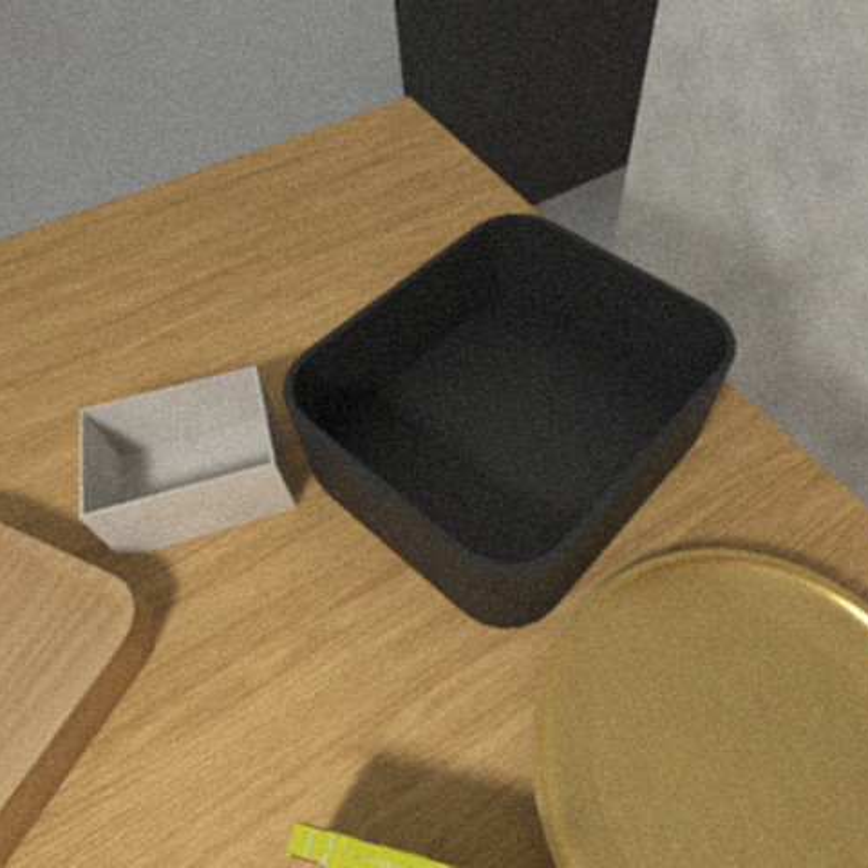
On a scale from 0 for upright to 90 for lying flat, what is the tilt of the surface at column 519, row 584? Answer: About 0 deg
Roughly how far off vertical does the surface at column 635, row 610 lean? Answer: About 70 deg
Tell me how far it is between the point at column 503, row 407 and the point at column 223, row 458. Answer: About 19.1 cm
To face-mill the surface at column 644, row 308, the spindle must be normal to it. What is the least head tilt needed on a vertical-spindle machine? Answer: About 90 deg
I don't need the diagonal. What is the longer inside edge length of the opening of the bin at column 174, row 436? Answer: About 10.2 cm
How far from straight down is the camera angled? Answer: About 35 deg
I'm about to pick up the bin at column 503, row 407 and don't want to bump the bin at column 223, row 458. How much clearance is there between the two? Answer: About 1.5 cm
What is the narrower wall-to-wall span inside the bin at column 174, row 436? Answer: About 7.4 cm
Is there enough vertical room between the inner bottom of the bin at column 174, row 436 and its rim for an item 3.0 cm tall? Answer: Yes
